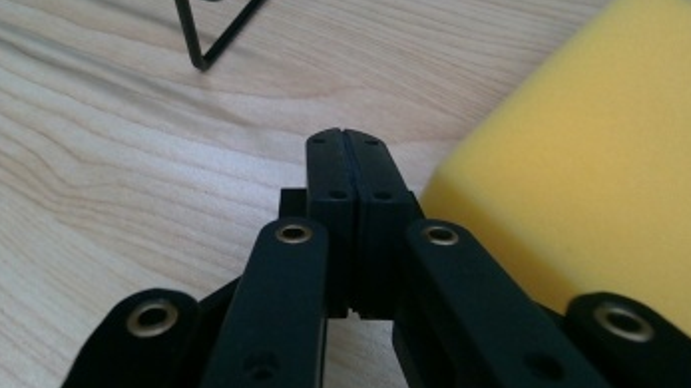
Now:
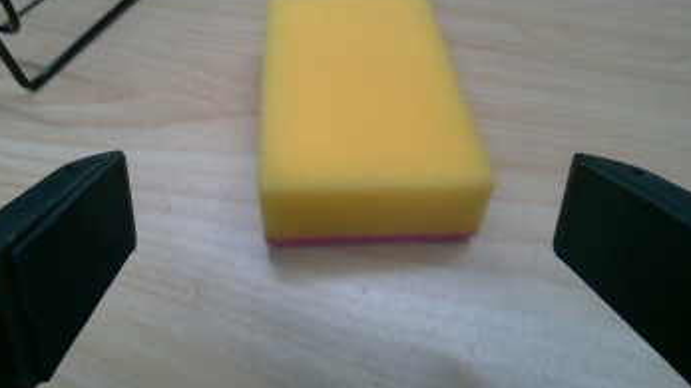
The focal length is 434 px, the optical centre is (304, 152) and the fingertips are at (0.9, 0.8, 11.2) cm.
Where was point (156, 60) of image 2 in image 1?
[355, 43]
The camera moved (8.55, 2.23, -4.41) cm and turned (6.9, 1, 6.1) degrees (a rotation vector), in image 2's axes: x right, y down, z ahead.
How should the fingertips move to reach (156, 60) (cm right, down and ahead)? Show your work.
In image 1: (355, 43)
Lens distortion: small
With the camera's turn undone = (355, 43) rotated by (-6.9, -1, -6.1) degrees = (337, 93)
Disparity in x = 337 − 156 = 181 px
Pixels from centre = 337 − 304 = 33 px
Depth = (focal length × move right − pixels from centre × move ahead) / disparity = (434 × 8.55 − 33 × (-4.41)) / 181 = (3710.7 − (-145.53)) / 181 = 3856.23 / 181 = 21.3 cm
Right of the camera = (x − centre x) × depth / focal length = (156 − 304) × 21.3 / 434 = -7.3 cm
Down from the camera = (y − centre y) × depth / focal length = (60 − 152) × 21.3 / 434 = -4.5 cm
Offset = (right, down, depth) − fingertips = (-7.3, -4.5, 21.3) − (0.9, 0.8, 11.2) = (-8.2, -5.3, 10.1) cm
Between the fingers? no
